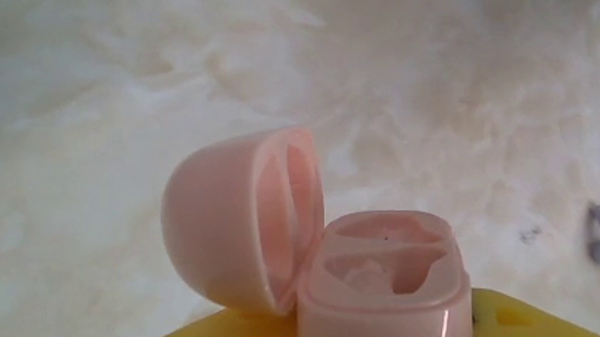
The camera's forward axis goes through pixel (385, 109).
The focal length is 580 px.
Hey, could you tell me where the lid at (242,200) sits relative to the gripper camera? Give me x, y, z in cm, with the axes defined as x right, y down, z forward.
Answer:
(-1.6, 1.0, 6.6)
